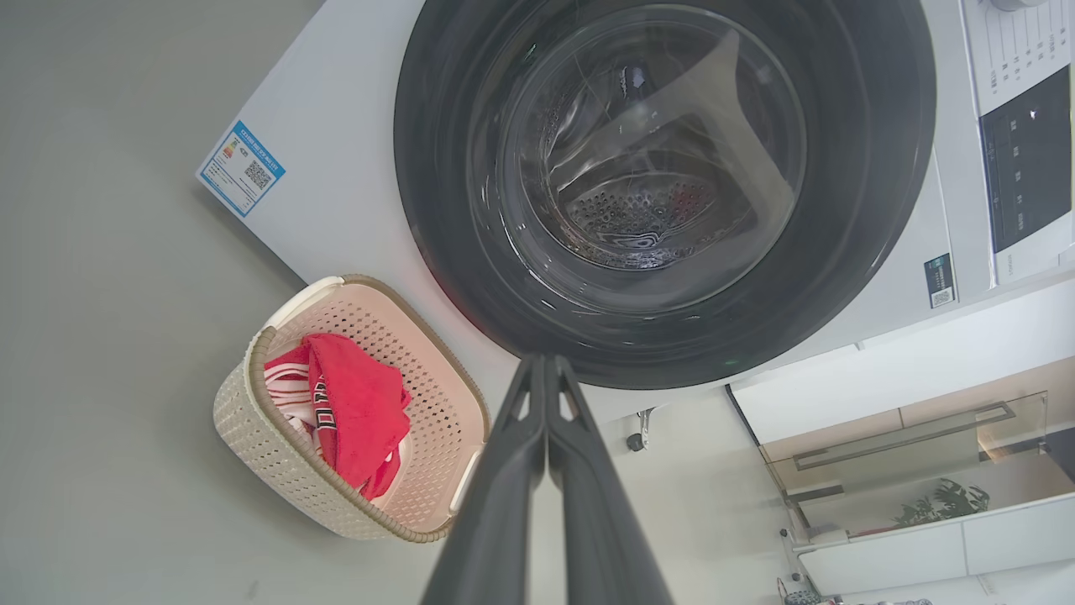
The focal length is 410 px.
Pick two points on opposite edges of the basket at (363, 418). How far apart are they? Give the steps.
True size ≈ 22.6 cm
Edge pixels: (294, 506), (432, 332)
Apparent size = √((432 - 294)² + (506 - 332)²) = 222 px
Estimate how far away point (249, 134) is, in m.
0.419
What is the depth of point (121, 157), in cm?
42.7
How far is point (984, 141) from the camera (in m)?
0.289
